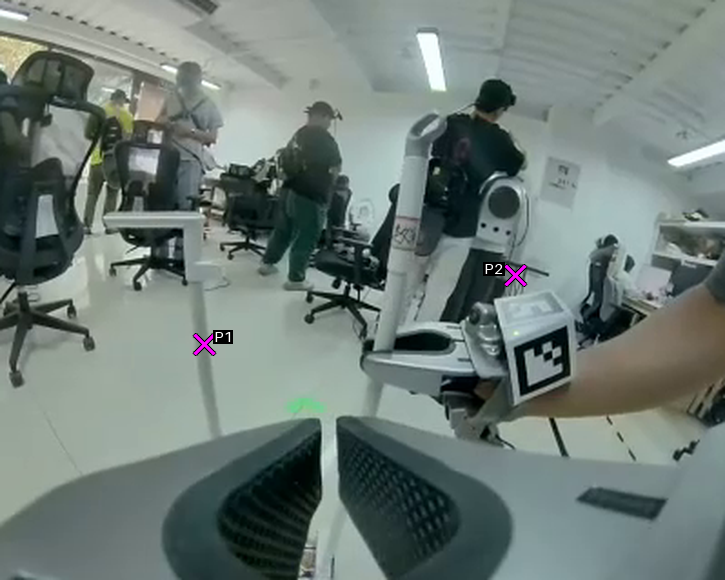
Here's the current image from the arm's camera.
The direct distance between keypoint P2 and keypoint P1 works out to 389 cm.
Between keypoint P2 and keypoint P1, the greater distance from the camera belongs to keypoint P2.
